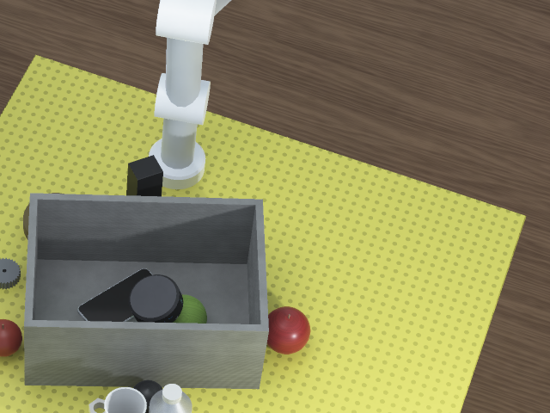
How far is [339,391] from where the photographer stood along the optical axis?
320.3 cm

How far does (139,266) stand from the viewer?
3.31 m

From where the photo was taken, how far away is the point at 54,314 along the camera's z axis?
3.24m

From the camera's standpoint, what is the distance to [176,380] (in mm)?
3161

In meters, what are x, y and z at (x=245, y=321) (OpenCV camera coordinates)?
(-0.050, 0.192, 3.266)

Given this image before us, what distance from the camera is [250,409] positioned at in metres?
3.17

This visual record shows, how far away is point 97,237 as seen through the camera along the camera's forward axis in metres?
3.26

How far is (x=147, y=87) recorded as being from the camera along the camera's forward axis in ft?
15.45

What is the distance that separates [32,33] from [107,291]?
1643mm

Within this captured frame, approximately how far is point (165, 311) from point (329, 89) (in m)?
1.72

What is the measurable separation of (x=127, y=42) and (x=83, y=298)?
1625 mm

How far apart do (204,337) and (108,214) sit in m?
0.29

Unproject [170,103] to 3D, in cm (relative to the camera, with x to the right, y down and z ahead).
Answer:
(-17.5, -17.2, 326.9)

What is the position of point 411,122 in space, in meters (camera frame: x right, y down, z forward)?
(0.329, -0.202, 4.722)

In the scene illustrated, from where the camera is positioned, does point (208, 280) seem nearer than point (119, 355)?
No

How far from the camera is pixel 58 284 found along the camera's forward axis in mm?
3275

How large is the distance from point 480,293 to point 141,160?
24.84 inches

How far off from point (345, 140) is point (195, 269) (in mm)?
1406

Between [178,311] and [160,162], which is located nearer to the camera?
[178,311]

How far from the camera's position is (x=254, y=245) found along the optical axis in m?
3.20

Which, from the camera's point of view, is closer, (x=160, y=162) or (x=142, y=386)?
(x=142, y=386)
